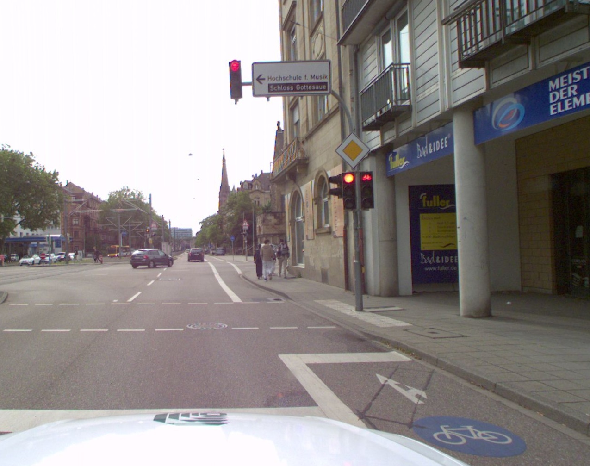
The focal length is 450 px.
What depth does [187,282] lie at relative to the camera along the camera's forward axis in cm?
1974

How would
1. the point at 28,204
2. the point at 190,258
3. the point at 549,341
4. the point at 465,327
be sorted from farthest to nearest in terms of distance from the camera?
the point at 28,204 → the point at 190,258 → the point at 465,327 → the point at 549,341

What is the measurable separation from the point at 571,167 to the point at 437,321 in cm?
597

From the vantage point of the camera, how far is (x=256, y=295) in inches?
557

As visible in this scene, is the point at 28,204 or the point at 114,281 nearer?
the point at 114,281

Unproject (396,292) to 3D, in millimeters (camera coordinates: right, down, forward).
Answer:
(2493, 1581, 13001)

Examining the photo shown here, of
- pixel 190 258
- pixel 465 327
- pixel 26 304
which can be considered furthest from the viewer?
pixel 190 258

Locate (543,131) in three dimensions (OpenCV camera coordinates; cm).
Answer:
(587, -247, 1311)

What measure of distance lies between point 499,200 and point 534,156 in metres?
1.31

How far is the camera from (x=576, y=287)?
12.9 m

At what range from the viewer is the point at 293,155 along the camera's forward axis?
1858cm

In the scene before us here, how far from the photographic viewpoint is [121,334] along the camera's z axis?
278 inches

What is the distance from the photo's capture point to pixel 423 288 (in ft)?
45.3

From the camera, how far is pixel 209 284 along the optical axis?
19.1 m

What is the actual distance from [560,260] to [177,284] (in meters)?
12.6

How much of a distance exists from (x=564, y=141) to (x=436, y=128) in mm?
3805

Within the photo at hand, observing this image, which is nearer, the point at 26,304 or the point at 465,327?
the point at 465,327

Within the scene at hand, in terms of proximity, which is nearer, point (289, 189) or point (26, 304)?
point (26, 304)

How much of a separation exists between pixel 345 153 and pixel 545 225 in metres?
5.77

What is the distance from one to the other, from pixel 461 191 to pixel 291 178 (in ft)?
37.8

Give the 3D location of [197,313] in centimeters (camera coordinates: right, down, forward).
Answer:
(-226, 182, 992)

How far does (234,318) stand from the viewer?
927 centimetres

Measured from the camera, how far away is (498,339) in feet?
23.4
